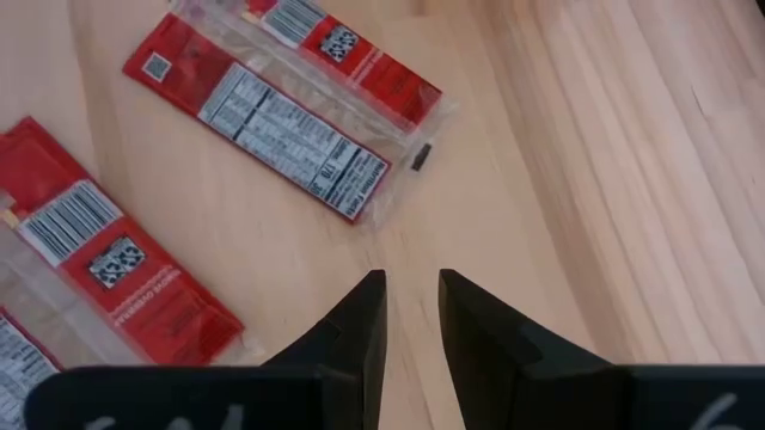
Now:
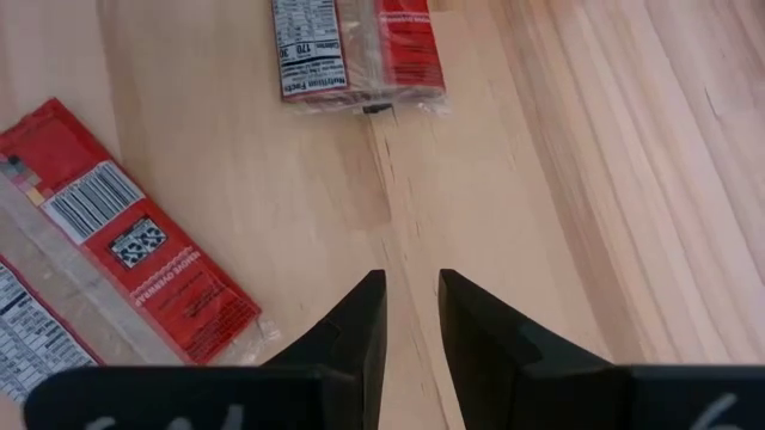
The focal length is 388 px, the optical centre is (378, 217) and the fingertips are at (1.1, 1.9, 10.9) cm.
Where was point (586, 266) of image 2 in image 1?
[574, 270]
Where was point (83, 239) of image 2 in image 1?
[59, 261]
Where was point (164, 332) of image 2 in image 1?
[144, 353]
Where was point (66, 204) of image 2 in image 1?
[42, 226]
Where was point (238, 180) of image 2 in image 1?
[218, 197]
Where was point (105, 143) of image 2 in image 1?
[83, 163]
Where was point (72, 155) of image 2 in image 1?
[48, 176]
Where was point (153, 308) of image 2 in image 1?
[133, 329]
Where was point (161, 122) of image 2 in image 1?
[140, 140]
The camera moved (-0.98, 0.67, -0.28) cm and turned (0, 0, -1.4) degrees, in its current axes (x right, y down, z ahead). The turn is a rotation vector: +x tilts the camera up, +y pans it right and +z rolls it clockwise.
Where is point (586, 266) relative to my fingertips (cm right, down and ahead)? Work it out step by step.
In image 1: (574, 270)
Lens distortion: small
Corrected for the turn = (574, 270) rotated by (0, 0, 1.4) degrees = (573, 275)
Parallax in x = 573 − 586 = -13 px
Pixels from centre = 573 − 378 = 195 px
Depth = (focal length × move right − pixels from centre × move ahead) ÷ parallax = (388 × (-0.98) − 195 × (-0.28)) ÷ (-13) = (-380.24 − (-54.6)) ÷ (-13) = -325.64 ÷ (-13) = 25.0 cm
Right of the camera = (x − centre x) × depth ÷ focal length = (586 − 378) × 25.0 ÷ 388 = 13.4 cm
Down from the camera = (y − centre y) × depth ÷ focal length = (266 − 217) × 25.0 ÷ 388 = 3.2 cm
From the fingertips = (right, down, depth) − fingertips = (13.4, 3.2, 25.0) − (1.1, 1.9, 10.9) = (12.3, 1.3, 14.1) cm
Would the fingertips close on that exact spot? no
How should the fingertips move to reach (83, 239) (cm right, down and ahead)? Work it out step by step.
In image 1: (59, 261)
Lens distortion: small
Corrected for the turn = (59, 261) rotated by (0, 0, 1.4) degrees = (58, 253)
Parallax in x = 58 − 83 = -25 px
Pixels from centre = 58 − 378 = -320 px
Depth = (focal length × move right − pixels from centre × move ahead) ÷ parallax = (388 × (-0.98) − (-320) × (-0.28)) ÷ (-25) = (-380.24 − 89.6) ÷ (-25) = -469.84 ÷ (-25) = 18.8 cm
Right of the camera ≈ -14.5 cm
Down from the camera ≈ 1.1 cm
From the fingertips = (right, down, depth) − fingertips = (-14.5, 1.1, 18.8) − (1.1, 1.9, 10.9) = (-15.6, -0.8, 7.9) cm
Would the fingertips close on that exact spot? no
